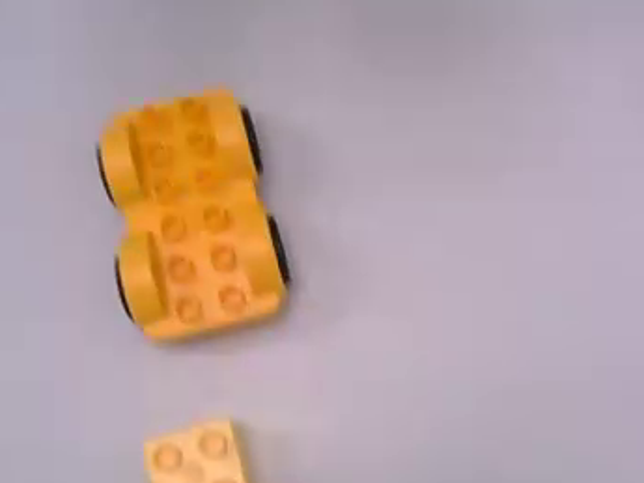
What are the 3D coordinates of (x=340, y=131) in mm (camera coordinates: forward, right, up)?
(304, 8, 46)

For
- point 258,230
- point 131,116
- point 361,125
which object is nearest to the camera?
point 258,230

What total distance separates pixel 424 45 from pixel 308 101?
0.183ft

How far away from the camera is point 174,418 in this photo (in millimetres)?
268

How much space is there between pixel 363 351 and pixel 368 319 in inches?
0.48

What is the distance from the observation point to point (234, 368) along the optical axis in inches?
10.76

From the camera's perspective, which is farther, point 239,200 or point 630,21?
point 630,21

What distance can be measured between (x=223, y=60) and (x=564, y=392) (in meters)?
0.193

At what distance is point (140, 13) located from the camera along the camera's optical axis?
1.072 ft

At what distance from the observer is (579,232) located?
286mm

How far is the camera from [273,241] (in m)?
0.266

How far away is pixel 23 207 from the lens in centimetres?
29.8

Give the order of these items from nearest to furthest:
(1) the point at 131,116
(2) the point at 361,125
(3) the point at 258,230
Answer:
(3) the point at 258,230, (1) the point at 131,116, (2) the point at 361,125

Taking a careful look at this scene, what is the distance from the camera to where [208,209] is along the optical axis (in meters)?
0.269

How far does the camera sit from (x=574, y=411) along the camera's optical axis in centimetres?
26.4

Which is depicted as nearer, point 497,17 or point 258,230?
point 258,230

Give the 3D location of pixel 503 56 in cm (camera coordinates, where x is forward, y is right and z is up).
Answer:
(31.2, 7.6, 7.8)

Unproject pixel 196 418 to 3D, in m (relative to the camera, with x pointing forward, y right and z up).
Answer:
(0.268, -0.046, -0.065)

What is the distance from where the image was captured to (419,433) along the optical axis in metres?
0.263

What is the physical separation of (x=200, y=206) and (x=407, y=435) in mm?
112

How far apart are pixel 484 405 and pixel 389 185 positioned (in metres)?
0.092

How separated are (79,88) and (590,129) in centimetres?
21.6

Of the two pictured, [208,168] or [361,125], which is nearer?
[208,168]
